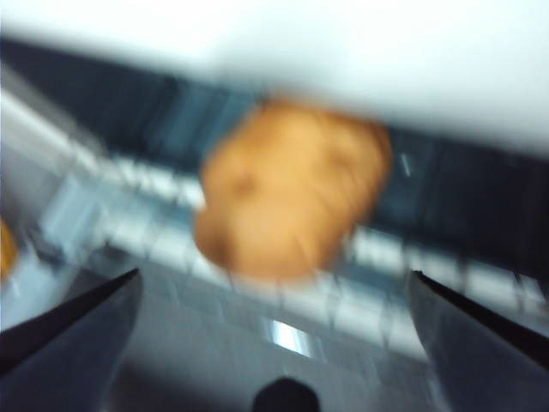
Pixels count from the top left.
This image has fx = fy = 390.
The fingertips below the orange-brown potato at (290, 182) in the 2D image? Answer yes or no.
Yes.

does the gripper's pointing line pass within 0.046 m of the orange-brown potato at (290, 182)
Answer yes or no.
Yes.

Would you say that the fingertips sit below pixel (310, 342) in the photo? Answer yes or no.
No.

